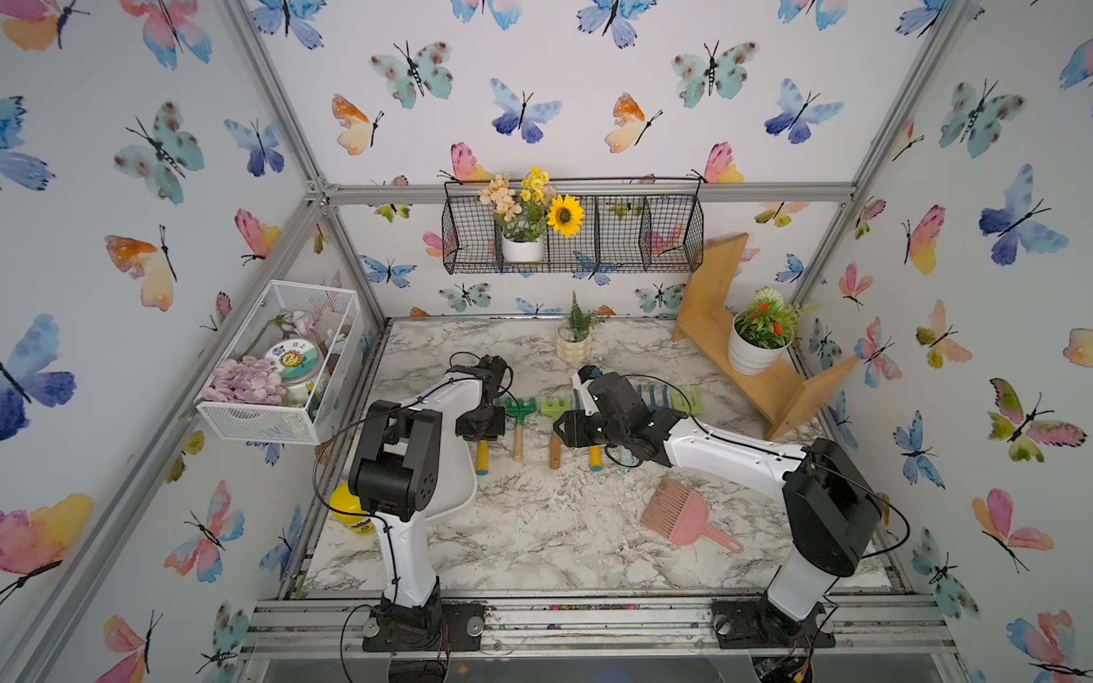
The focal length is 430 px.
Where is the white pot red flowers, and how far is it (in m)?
(763, 330), 0.898 m
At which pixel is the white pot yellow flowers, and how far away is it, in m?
(525, 213), 0.882 m
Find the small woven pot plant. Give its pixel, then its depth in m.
(573, 336), 1.122 m
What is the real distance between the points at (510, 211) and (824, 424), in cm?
88.2
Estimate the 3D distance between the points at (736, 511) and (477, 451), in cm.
56.7
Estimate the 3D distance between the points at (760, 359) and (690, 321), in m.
0.220
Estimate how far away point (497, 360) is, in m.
0.853
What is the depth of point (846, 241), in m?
1.025
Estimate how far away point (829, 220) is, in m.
1.028
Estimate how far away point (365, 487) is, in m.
0.530
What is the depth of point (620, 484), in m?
0.924
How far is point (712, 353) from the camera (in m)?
1.057
